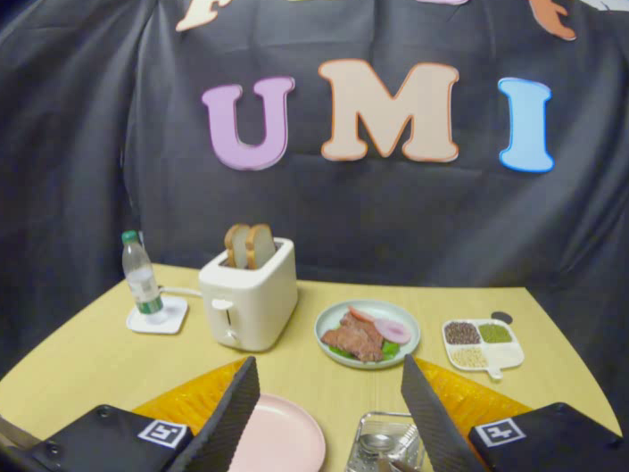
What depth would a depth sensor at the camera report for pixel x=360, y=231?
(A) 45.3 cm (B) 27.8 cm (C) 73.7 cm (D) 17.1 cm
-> (C) 73.7 cm
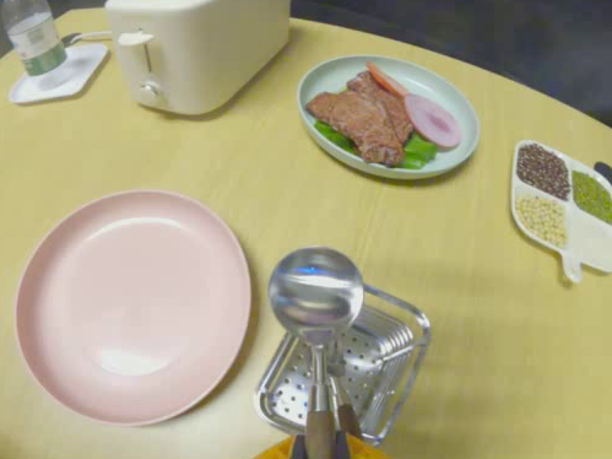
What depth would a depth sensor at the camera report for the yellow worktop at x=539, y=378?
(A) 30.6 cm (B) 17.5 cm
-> (A) 30.6 cm
